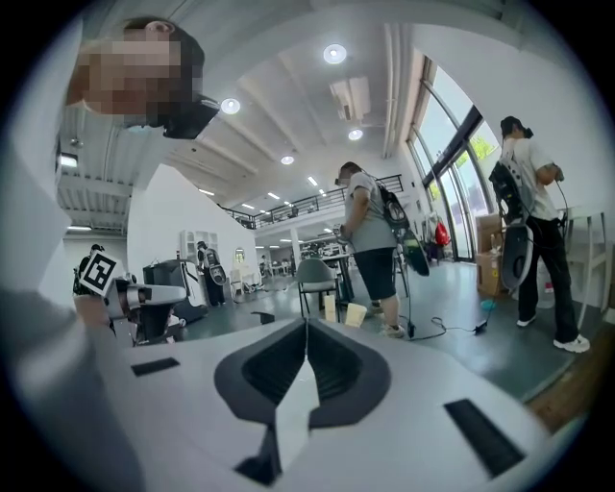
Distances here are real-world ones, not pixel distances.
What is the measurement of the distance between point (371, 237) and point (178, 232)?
4.164m

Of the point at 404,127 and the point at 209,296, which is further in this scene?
the point at 404,127

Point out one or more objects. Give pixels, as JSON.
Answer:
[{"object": "windows", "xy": [464, 196]}]

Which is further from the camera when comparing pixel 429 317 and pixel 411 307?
pixel 411 307

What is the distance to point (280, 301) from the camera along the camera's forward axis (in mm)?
3007

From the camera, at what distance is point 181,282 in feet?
6.214

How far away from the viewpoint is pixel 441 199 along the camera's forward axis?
10.958 ft

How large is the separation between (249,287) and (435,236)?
5757 mm

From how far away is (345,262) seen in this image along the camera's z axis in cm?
214.5

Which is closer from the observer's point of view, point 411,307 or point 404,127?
point 411,307

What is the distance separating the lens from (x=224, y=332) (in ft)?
5.506

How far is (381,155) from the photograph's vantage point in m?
5.795

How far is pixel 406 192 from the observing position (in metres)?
5.289

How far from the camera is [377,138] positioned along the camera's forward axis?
212.36 inches

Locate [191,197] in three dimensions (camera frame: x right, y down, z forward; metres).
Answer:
(-3.400, -1.454, 3.341)

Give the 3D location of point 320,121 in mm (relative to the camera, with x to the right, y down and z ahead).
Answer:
(415, -5241, 4856)

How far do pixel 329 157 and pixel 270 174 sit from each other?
3509 millimetres

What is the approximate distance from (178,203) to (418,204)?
7.607 metres
